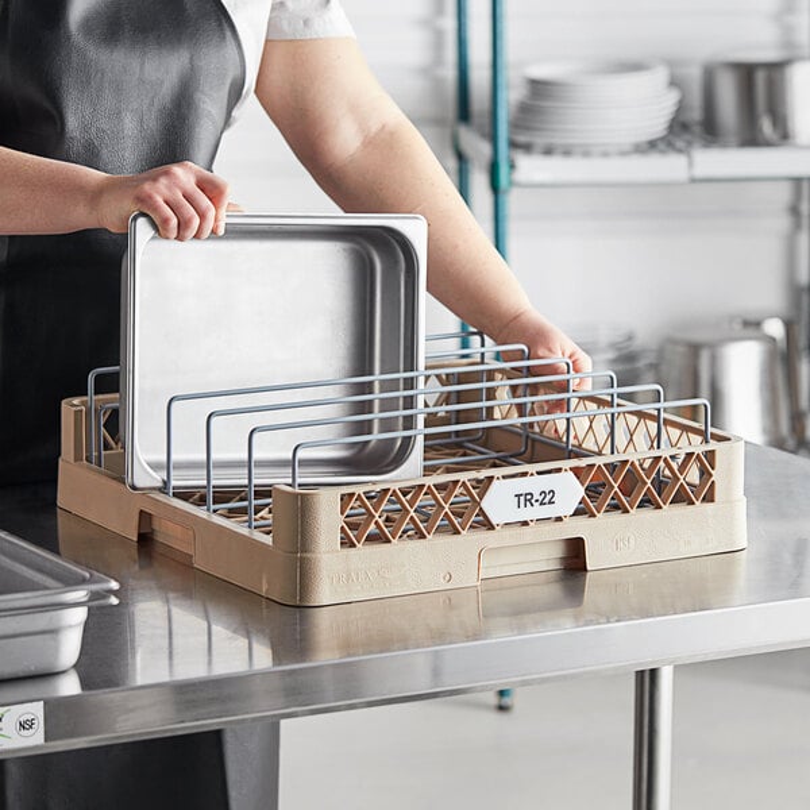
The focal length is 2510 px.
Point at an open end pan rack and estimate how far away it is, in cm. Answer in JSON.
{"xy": [436, 509], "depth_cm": 213.2}
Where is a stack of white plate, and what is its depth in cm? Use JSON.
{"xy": [594, 105], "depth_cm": 443.1}
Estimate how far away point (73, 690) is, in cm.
194.7
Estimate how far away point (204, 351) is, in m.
2.359
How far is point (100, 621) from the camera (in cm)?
210.7
